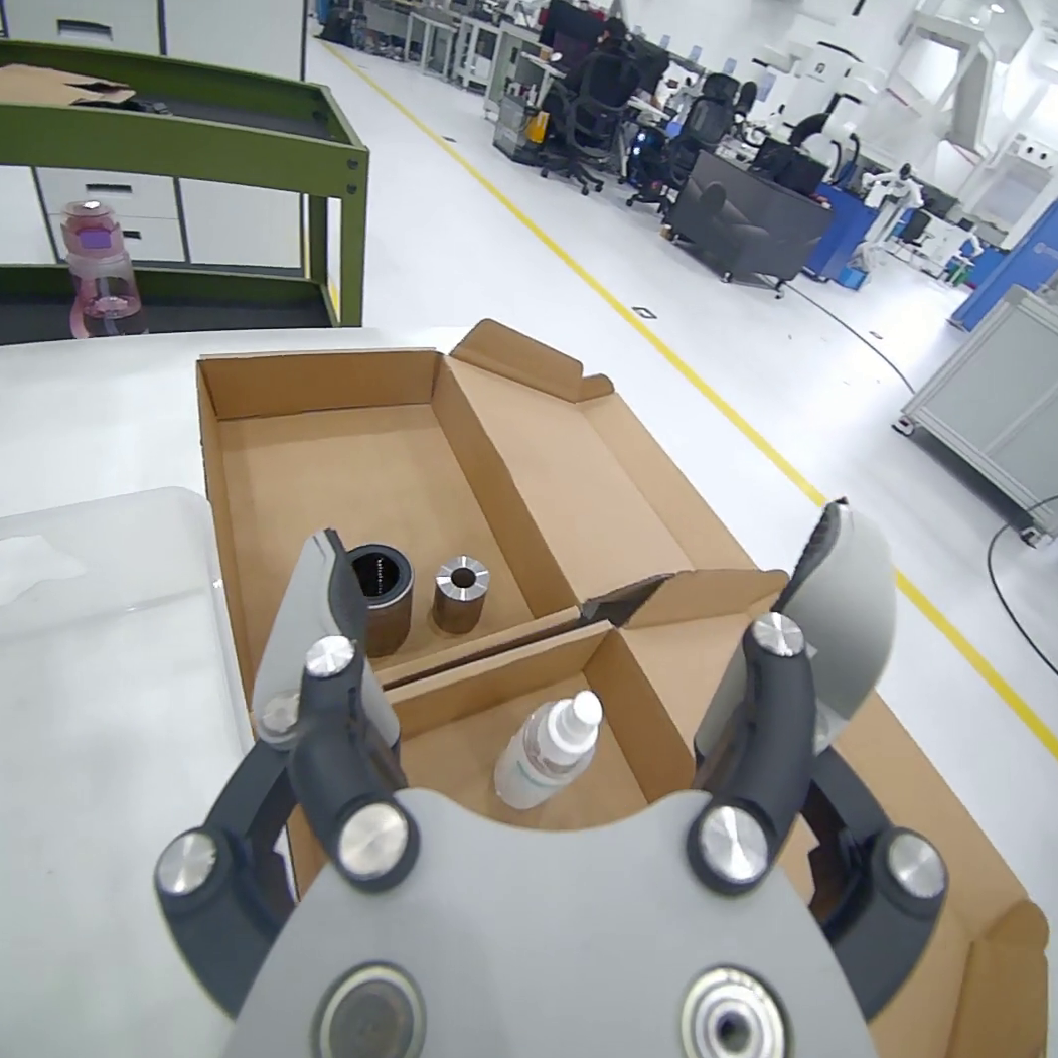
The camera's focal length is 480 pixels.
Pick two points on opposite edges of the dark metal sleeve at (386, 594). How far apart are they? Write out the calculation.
Actual size: about 7.8 cm
Edge pixels: (377, 544), (397, 649)
Size in pixels = sqrt((397 - 377)^2 + (649 - 544)^2) = 107 px
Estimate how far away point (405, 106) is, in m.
3.86
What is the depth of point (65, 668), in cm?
28.8
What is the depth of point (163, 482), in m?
0.39
